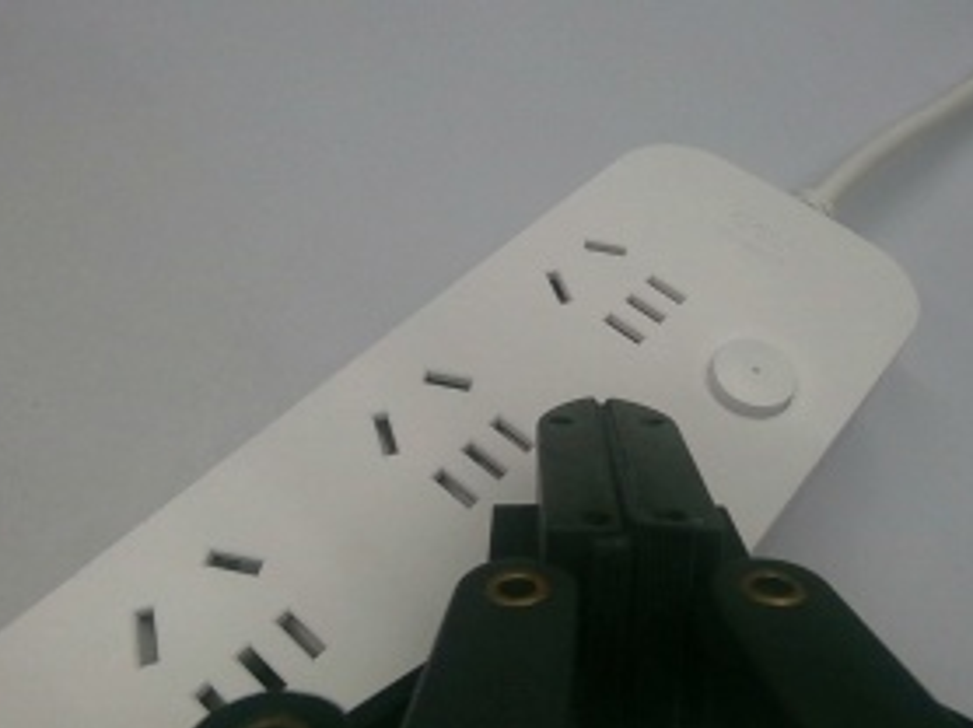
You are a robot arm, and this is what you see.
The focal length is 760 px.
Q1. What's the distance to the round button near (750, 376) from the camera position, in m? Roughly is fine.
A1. 0.13

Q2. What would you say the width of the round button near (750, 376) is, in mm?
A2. 14

